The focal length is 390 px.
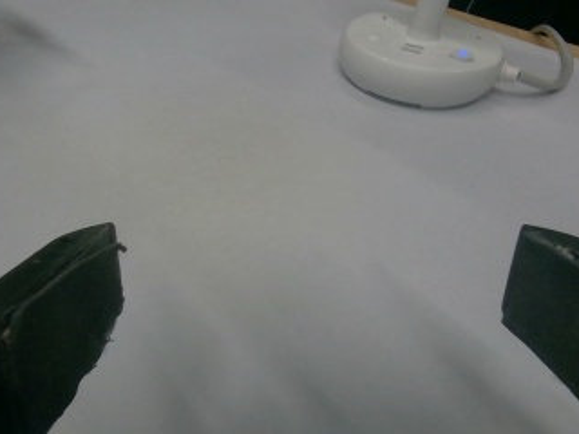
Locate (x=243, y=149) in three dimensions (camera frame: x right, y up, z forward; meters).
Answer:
(-0.028, 0.040, 0.233)

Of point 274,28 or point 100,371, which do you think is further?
point 274,28

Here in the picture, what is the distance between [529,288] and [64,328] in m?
0.089

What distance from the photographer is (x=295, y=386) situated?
13.8 cm

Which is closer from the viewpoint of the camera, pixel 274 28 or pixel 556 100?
pixel 556 100

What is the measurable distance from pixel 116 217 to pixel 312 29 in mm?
276

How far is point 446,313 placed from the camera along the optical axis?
16.3 cm

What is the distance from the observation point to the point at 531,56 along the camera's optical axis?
14.04 inches

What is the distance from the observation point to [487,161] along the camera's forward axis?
240mm

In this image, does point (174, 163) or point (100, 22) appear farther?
point (100, 22)

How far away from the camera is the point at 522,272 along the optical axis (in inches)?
3.29

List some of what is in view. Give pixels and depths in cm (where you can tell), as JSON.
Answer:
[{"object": "white cord", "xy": [543, 84]}, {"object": "small blue light", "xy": [460, 55], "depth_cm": 26.9}]

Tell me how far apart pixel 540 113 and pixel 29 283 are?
325mm

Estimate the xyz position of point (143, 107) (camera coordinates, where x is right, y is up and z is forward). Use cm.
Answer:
(-9.8, 7.4, 25.9)

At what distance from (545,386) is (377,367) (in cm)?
6.0

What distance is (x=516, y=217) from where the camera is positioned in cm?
20.7

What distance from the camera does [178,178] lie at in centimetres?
21.1

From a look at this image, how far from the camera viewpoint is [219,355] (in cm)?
14.3
